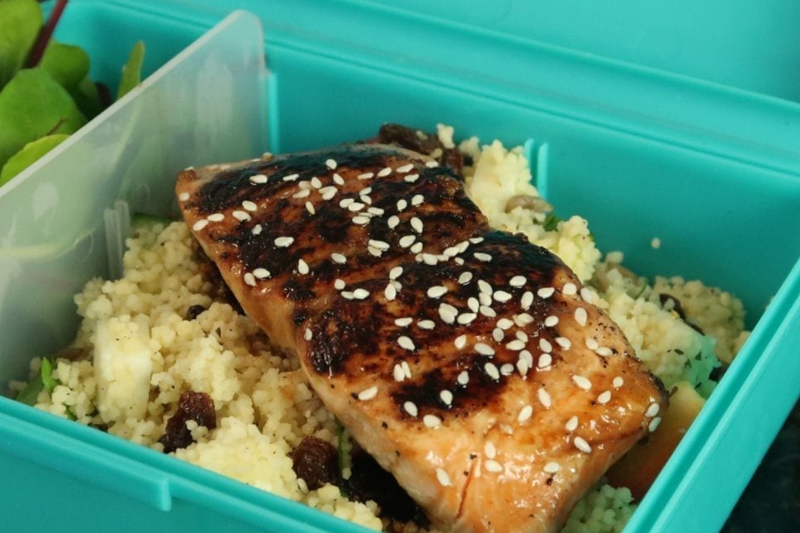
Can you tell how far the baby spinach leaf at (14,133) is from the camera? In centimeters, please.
41.7 centimeters
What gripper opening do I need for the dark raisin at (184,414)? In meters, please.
0.008 meters
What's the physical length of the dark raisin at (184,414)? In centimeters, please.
1.5 centimeters
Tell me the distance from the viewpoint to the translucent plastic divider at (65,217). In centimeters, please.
40.5 centimeters
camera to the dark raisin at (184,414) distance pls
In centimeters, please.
36.4 centimeters
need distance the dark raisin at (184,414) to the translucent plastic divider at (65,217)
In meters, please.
0.066 meters
